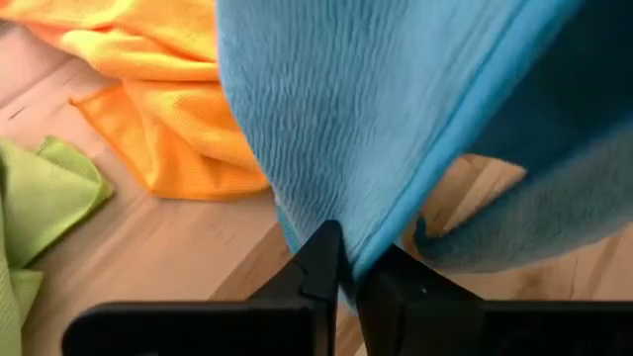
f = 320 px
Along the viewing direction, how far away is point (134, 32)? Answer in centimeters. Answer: 22.5cm.
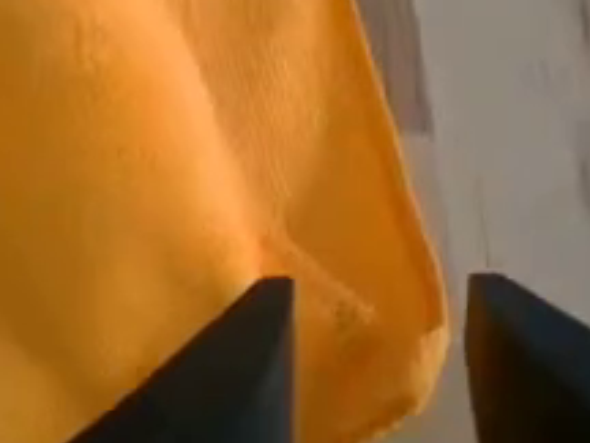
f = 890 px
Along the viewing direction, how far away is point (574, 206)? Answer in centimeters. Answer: 18.5cm.
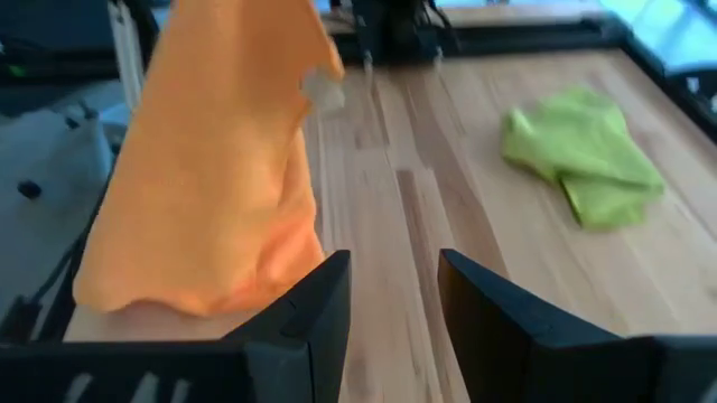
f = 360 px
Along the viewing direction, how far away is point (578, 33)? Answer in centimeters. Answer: 59.6cm.
